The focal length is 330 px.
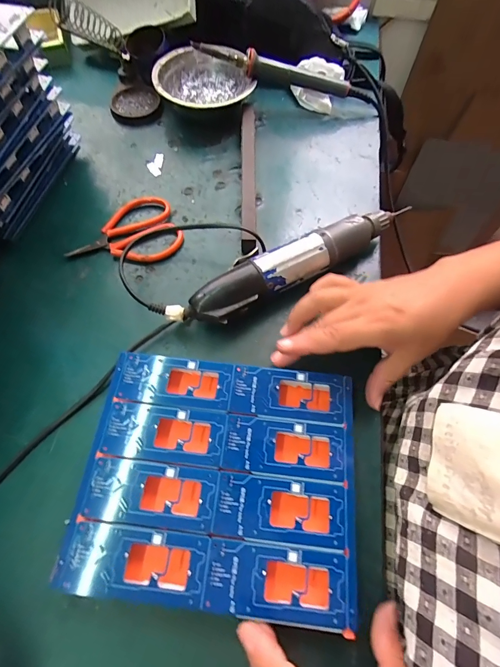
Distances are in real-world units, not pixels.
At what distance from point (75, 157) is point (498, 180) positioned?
81.1cm

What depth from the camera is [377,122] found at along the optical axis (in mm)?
426

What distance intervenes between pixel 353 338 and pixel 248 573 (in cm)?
17.0

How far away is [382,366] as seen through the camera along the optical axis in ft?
0.846

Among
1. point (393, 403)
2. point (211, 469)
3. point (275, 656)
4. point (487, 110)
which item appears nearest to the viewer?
point (275, 656)

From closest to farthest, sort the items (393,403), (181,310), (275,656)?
1. (275,656)
2. (181,310)
3. (393,403)

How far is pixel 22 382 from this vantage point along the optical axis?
0.285 metres

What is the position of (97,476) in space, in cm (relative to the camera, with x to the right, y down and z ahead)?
(-10.9, 10.2, 23.3)

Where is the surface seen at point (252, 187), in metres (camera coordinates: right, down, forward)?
(0.003, -0.157, 0.353)

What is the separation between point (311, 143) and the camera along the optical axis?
0.410 metres

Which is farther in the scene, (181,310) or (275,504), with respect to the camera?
(181,310)

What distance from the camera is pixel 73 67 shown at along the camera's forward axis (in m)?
0.465

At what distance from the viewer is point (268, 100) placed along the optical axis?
434 mm

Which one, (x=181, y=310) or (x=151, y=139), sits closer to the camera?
(x=181, y=310)

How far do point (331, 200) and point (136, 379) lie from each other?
11.34 inches

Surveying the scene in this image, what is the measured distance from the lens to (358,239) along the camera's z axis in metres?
0.319

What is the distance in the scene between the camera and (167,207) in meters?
0.359

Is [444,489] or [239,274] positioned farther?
[239,274]

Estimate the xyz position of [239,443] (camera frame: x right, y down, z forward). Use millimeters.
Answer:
(-8, 82, 245)

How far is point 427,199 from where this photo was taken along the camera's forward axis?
2.511 feet

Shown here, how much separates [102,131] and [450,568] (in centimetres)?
52.5

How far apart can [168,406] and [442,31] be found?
644mm

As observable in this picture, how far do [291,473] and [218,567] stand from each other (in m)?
0.075
